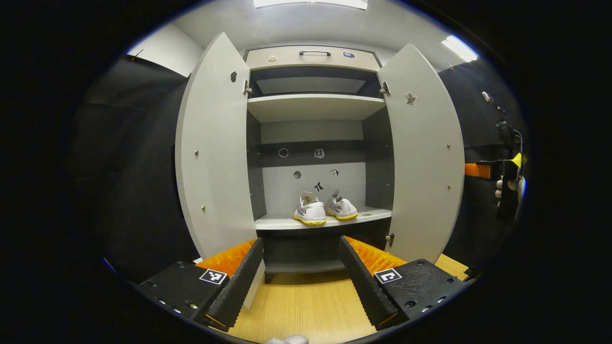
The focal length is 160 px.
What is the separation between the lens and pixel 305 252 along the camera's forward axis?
1.798 ft

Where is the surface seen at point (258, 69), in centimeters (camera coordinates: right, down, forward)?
(-16.8, -43.2, 41.5)

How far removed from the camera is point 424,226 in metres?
0.290

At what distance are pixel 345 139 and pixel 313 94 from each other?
0.339m

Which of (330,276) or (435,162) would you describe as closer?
(435,162)

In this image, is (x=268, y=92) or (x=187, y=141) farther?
(x=268, y=92)

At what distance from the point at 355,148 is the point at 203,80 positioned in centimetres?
68.8

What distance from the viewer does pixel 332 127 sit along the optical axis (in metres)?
0.700

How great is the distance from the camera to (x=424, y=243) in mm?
274

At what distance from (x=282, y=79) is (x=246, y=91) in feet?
0.721

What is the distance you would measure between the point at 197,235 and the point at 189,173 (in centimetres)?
10.6

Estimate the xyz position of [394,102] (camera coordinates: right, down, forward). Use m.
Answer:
(0.301, -0.269, 0.394)

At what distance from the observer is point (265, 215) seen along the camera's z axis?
0.668 metres

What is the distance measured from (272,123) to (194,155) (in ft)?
1.805

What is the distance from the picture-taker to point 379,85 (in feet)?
1.475

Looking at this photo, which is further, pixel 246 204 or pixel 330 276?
pixel 330 276

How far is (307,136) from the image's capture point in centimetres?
69.7

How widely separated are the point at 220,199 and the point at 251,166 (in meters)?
0.292

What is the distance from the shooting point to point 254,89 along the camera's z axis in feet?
1.596

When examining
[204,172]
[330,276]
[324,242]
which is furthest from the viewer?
[324,242]

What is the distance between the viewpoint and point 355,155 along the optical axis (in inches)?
28.10

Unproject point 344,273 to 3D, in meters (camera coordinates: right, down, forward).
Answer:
(0.169, 0.484, 0.511)

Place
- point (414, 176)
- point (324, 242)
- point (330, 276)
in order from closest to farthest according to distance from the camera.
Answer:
point (414, 176) → point (330, 276) → point (324, 242)
